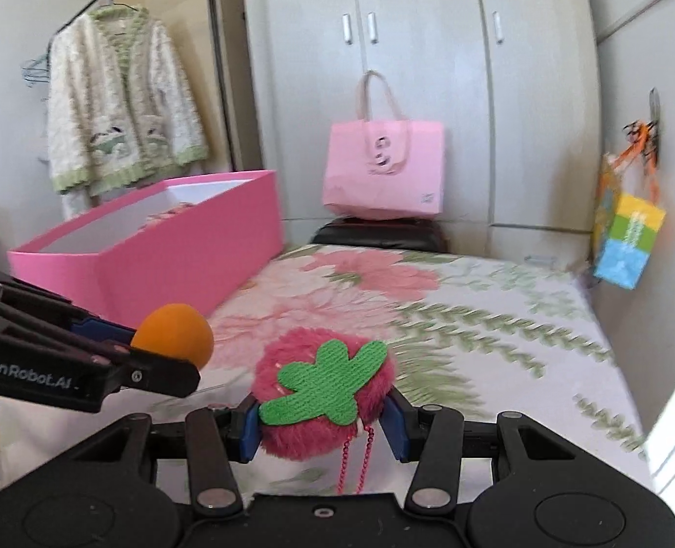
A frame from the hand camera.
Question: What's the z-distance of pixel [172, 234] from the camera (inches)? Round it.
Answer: 11

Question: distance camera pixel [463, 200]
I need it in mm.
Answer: 1014

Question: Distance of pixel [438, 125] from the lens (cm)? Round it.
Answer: 87

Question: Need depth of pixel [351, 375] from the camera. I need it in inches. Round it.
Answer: 5

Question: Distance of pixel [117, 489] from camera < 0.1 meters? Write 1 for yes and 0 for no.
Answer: 1

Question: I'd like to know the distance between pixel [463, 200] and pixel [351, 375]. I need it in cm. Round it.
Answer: 99

